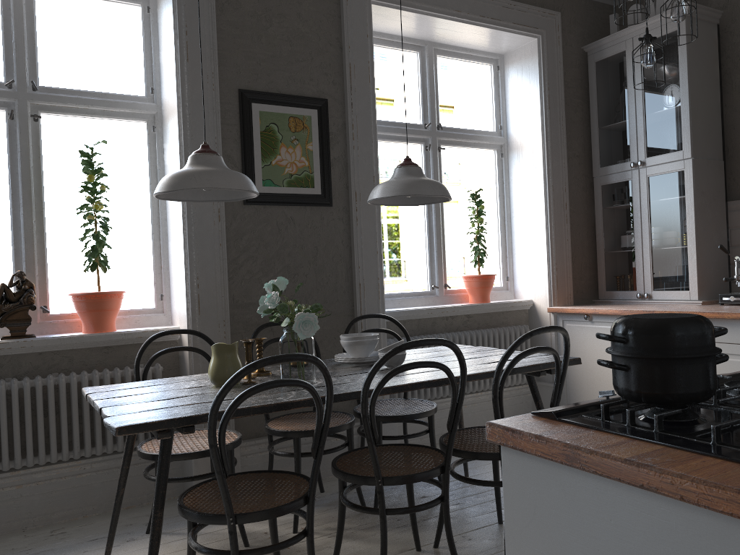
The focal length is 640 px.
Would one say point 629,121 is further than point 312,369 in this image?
Yes

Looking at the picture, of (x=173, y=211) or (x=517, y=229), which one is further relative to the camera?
(x=517, y=229)

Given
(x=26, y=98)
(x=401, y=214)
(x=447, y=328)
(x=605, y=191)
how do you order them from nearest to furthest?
1. (x=26, y=98)
2. (x=447, y=328)
3. (x=605, y=191)
4. (x=401, y=214)

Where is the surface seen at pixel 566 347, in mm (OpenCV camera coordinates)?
(654, 274, 2485)

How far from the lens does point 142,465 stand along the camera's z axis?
330 cm

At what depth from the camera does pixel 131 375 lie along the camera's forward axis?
325cm

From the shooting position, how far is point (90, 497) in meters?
3.19

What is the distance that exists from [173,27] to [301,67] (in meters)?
0.70

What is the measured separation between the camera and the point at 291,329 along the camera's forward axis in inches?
93.5

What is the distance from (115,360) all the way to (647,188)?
136 inches

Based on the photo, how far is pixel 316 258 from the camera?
11.9ft

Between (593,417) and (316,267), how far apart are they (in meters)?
2.64

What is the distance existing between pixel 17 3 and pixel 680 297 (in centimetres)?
414

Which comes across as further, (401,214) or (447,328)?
(401,214)

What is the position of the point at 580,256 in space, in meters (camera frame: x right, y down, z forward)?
(1.35, -0.15, 4.73)

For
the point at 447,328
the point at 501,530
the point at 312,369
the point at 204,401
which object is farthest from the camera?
the point at 447,328

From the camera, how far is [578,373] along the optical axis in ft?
14.2

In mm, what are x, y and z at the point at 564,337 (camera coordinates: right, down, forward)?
(637, 230, 2441)

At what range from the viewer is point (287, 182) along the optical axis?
3540 mm

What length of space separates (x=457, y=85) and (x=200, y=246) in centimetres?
666

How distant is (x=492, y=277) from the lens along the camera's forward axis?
4.50 metres

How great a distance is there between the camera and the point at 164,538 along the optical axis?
2.86 m

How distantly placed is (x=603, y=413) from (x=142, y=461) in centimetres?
285
